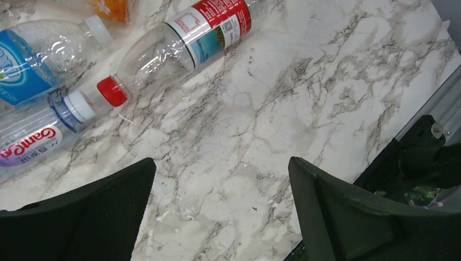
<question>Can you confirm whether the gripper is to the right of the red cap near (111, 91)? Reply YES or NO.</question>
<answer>YES</answer>
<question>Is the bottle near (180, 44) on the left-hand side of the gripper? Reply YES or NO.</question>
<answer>YES</answer>
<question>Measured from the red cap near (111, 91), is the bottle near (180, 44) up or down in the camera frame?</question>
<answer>up</answer>
